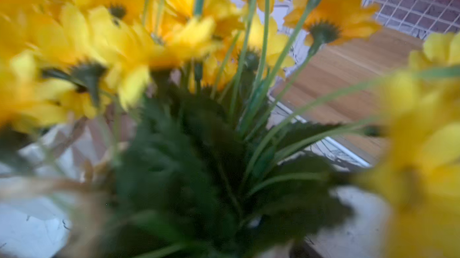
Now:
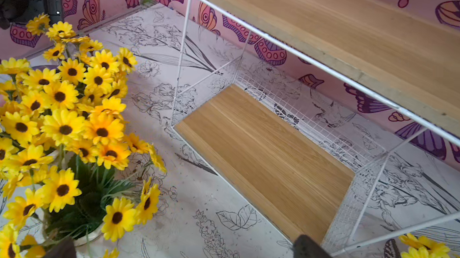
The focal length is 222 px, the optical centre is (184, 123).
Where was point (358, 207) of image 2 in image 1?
out of view
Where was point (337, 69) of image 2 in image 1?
out of view
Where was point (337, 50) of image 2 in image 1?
out of view
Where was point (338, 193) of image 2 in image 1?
out of view
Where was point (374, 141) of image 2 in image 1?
out of view
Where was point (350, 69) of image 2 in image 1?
out of view
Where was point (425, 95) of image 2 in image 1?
out of view
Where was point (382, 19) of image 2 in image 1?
out of view
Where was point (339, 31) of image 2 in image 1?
out of view
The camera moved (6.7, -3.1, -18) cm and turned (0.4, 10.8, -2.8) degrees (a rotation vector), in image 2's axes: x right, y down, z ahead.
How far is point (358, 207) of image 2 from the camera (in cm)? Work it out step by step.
In image 1: out of view, so can't triangulate
Estimated depth ~ 38.3 cm
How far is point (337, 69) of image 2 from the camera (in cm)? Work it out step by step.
In image 1: out of view, so can't triangulate
Estimated depth ~ 18.3 cm
